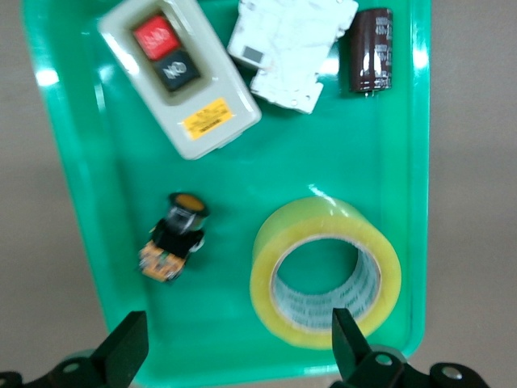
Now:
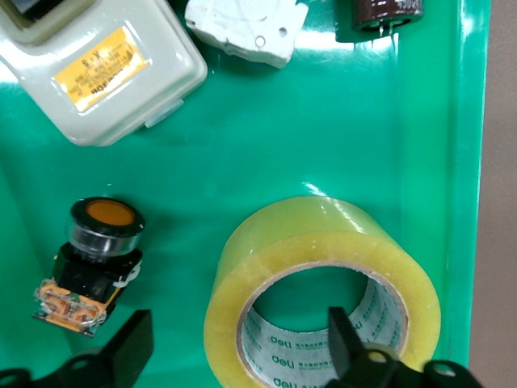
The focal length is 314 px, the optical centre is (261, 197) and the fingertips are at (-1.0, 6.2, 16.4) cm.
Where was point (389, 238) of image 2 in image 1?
[369, 222]
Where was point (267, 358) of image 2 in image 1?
[287, 306]
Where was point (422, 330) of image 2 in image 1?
[389, 283]
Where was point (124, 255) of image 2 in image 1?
[197, 230]
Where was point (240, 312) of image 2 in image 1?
[274, 267]
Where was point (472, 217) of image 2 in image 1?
[424, 211]
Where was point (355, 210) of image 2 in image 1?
[347, 205]
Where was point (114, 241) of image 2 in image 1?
[193, 219]
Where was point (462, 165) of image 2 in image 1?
[416, 178]
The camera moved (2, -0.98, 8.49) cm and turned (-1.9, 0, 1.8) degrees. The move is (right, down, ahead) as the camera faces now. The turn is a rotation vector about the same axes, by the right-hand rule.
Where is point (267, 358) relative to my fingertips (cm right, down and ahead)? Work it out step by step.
Same point in image 1: (287, 306)
Lens distortion: small
With the camera's turn undone = (287, 306) rotated by (1.9, 0, -1.8) degrees = (290, 294)
Shift in y = 294 - 358 = -64 px
Pixels from centre = 294 - 197 = 97 px
Depth = (focal length * move down - pixels from centre * move ahead) / shift = (314 * (-0.98) - 97 * 8.49) / (-64) = (-307.72 - 823.53) / (-64) = -1131.25 / (-64) = 17.7 cm
Right of the camera = (x - centre x) * depth / focal length = (267 - 261) * 17.7 / 314 = 0.3 cm
Down from the camera = (y - centre y) * depth / focal length = (358 - 197) * 17.7 / 314 = 9.1 cm
Offset = (right, down, depth) - fingertips = (0.3, 9.1, 17.7) - (-1.0, 6.2, 16.4) = (1.3, 2.9, 1.3) cm
Between the fingers? no
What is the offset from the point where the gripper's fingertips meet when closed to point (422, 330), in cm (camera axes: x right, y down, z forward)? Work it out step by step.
Same point in image 1: (389, 283)
Lens distortion: small
With the camera's turn undone = (389, 283) rotated by (1.9, 0, -1.8) degrees = (390, 268)
Shift in y = 268 - 330 = -62 px
Pixels from centre = 268 - 197 = 71 px
Depth = (focal length * move down - pixels from centre * move ahead) / shift = (314 * (-0.98) - 71 * 8.49) / (-62) = (-307.72 - 602.79) / (-62) = -910.51 / (-62) = 14.7 cm
Right of the camera = (x - centre x) * depth / focal length = (422 - 261) * 14.7 / 314 = 7.5 cm
Down from the camera = (y - centre y) * depth / focal length = (330 - 197) * 14.7 / 314 = 6.2 cm
Offset = (right, down, depth) - fingertips = (7.5, 6.2, 14.7) - (-1.0, 6.2, 16.4) = (8.5, 0.0, -1.7) cm
Between the fingers? no
